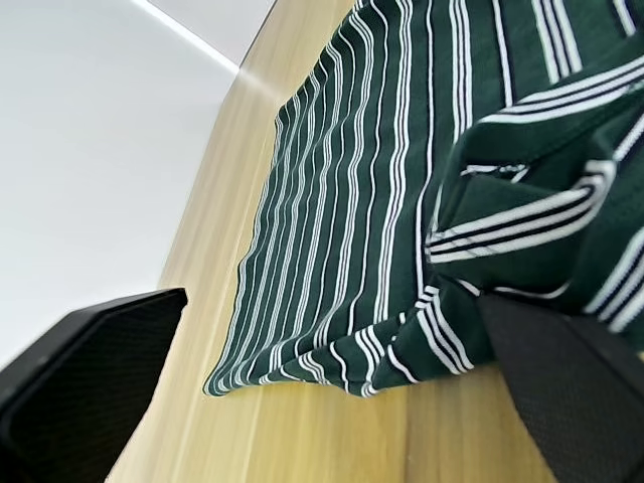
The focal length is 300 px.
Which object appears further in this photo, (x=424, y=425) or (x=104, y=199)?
(x=104, y=199)

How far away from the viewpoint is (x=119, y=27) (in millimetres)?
671

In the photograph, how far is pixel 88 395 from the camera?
0.179ft

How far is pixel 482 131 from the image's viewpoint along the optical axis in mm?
88

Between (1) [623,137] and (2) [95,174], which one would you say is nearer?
(1) [623,137]

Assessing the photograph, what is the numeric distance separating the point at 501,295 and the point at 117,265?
0.688 m

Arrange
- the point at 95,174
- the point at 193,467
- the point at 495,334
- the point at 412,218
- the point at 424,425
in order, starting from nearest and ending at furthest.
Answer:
the point at 495,334 → the point at 424,425 → the point at 412,218 → the point at 193,467 → the point at 95,174

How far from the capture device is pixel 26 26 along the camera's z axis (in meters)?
0.564

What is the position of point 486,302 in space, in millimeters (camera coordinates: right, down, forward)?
(46, 11, 88)

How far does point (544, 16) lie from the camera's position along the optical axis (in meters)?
0.111

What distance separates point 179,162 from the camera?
704 mm

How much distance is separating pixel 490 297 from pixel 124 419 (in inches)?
3.75

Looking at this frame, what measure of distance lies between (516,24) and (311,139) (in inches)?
6.58

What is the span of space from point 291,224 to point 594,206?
19.2 cm

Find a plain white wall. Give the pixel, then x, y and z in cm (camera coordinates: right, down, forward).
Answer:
(91, 131), at (-47.3, -26.4, 61.0)

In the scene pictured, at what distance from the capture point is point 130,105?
2.175ft

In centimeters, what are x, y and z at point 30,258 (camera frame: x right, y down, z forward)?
(-50.8, -0.8, 51.9)

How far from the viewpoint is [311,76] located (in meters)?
0.294
